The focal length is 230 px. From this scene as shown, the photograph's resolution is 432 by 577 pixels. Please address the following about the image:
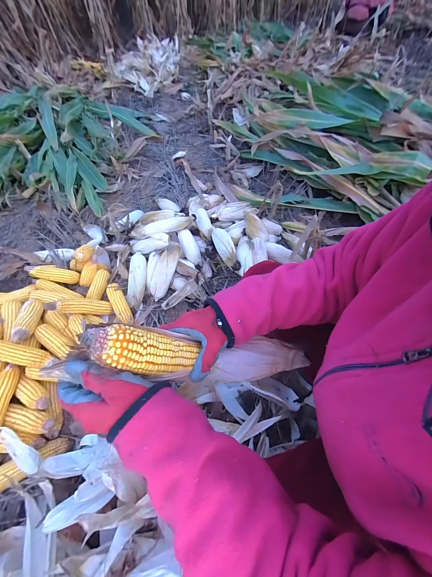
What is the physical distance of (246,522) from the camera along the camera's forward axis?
19.6cm

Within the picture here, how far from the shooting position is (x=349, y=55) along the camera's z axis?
1.69 metres

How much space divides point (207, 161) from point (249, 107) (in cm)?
47.2

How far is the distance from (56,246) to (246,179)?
3.491ft

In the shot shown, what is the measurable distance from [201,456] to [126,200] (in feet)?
4.83

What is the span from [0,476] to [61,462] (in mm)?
232

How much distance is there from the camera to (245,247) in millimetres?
902

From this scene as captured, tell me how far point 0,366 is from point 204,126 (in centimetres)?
218.4

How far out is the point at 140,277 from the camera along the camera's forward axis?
918mm

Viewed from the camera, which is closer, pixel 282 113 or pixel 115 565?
pixel 115 565

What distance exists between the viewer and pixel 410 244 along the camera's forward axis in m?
0.22

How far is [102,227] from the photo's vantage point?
124.4cm

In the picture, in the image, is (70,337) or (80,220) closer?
(70,337)

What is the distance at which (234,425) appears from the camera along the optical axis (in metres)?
0.57

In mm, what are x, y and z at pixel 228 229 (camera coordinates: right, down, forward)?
(56, -259, 1002)

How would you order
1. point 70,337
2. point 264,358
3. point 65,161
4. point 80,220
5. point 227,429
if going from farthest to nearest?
1. point 65,161
2. point 80,220
3. point 70,337
4. point 227,429
5. point 264,358

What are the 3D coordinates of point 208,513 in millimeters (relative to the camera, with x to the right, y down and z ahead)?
(-7, 194, 196)

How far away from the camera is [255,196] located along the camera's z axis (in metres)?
1.24

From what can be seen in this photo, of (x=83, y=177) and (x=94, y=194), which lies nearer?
(x=94, y=194)

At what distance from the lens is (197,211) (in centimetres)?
107.5

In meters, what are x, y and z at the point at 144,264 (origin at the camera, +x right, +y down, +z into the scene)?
(-0.299, -0.098, 0.939)

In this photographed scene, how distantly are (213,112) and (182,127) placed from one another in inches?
14.18

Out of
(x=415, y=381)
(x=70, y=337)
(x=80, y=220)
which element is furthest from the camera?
(x=80, y=220)
